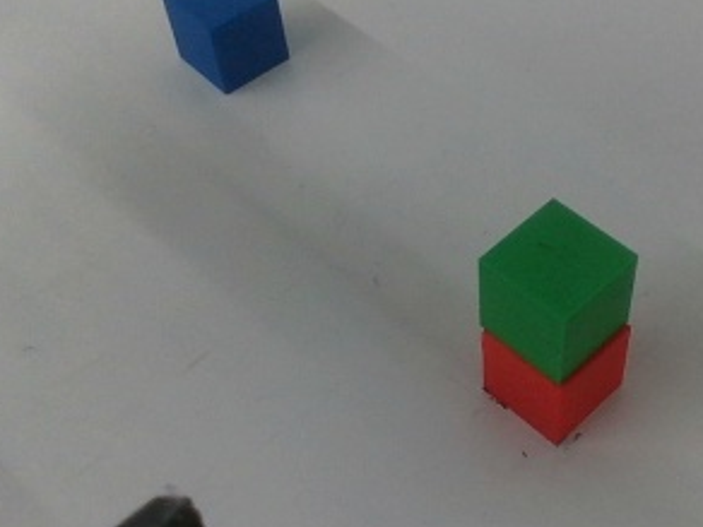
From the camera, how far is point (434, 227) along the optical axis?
0.605 meters

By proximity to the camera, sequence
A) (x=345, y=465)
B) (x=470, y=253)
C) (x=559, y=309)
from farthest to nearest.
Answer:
(x=470, y=253), (x=345, y=465), (x=559, y=309)

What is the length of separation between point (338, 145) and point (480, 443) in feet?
0.703

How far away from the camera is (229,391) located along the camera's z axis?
55.8cm

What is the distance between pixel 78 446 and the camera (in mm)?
550

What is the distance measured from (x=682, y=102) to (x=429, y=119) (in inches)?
6.05

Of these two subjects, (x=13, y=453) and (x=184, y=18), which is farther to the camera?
(x=184, y=18)

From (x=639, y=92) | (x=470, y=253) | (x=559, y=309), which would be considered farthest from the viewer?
(x=639, y=92)

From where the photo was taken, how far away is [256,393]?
1.821ft

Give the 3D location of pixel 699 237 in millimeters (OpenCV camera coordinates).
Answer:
(191, -15, 583)

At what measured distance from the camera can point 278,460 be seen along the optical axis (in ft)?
1.743

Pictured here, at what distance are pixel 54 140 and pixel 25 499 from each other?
0.234 metres

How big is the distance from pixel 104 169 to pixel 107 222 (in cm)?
4.0

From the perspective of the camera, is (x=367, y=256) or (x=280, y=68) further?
(x=280, y=68)

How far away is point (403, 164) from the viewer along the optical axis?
0.636 m

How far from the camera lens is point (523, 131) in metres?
0.643

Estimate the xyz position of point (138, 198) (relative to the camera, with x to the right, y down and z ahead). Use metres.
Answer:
(-0.120, -0.037, 0.643)

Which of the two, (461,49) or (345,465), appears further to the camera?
(461,49)

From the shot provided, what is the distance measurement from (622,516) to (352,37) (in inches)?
14.18

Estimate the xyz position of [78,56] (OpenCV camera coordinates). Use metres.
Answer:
(-0.171, -0.130, 0.721)

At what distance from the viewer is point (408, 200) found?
61.9 cm

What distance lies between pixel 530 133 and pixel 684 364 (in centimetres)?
17.7

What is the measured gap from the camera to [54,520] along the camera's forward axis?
52.7 cm
